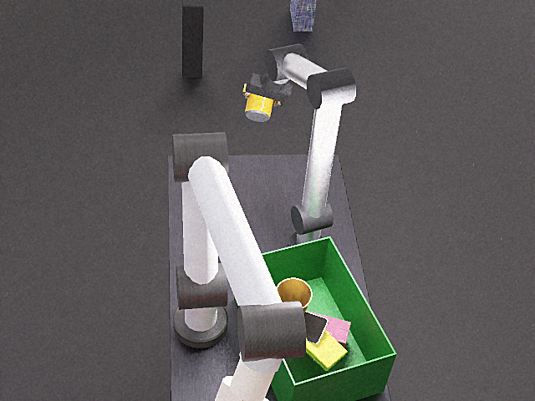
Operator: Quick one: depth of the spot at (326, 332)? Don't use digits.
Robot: two hundred five centimetres
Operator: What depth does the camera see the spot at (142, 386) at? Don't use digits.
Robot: two hundred seventy-eight centimetres
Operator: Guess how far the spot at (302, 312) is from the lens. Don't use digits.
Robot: one hundred fifty-seven centimetres
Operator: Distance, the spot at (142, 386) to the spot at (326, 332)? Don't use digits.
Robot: ninety-seven centimetres
